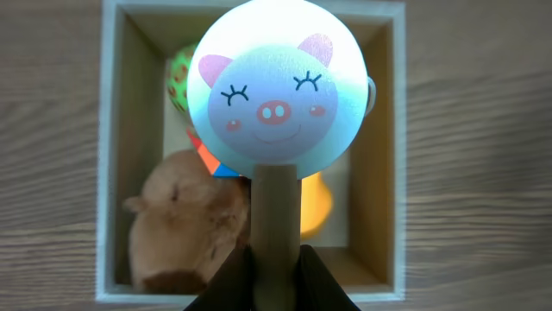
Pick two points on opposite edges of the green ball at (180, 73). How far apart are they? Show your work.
Actual span ~ 4.5 cm
Endpoints: (176, 107), (183, 49)
Span in the image = sqrt((183 - 176)**2 + (107 - 49)**2) = 58 px
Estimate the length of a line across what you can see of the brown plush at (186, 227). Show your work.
Actual span ~ 9.0 cm
Endpoints: (186, 150), (186, 293)
Span in the image = 293 - 150 = 143 px
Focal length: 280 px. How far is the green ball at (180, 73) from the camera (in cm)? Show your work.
Depth = focal length * actual span / span in the image = 280 * 4.5 / 58 = 21.7 cm
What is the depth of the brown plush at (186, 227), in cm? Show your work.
Depth = focal length * actual span / span in the image = 280 * 9.0 / 143 = 17.6 cm
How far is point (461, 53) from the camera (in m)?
0.289
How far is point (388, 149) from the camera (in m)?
0.191
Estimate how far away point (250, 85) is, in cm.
7.3
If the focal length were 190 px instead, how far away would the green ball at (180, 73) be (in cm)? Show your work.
Depth = focal length * actual span / span in the image = 190 * 4.5 / 58 = 14.7 cm
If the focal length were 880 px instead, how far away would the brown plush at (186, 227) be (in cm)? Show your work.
Depth = focal length * actual span / span in the image = 880 * 9.0 / 143 = 55.4 cm
